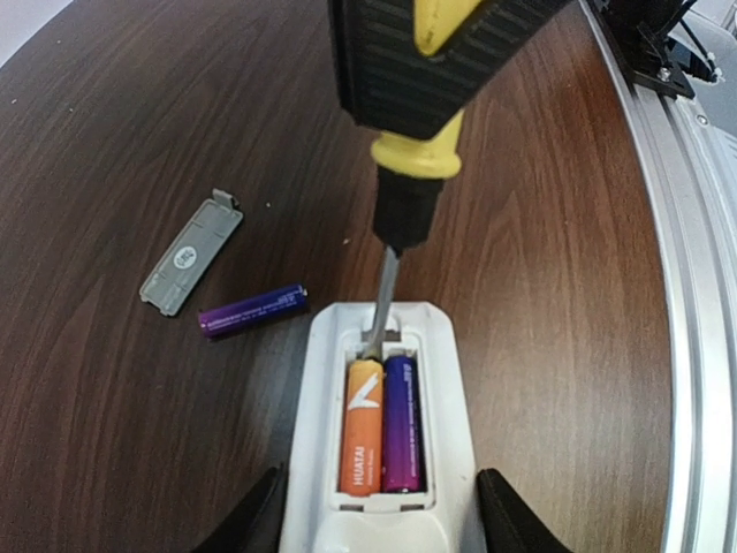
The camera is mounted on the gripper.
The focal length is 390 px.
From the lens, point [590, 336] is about 5.7 in away.
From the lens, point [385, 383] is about 4.2 in away.
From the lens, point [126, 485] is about 4.7 in away.
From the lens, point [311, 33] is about 9.4 in away.
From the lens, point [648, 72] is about 8.7 in away.
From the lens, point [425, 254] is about 6.3 in away.
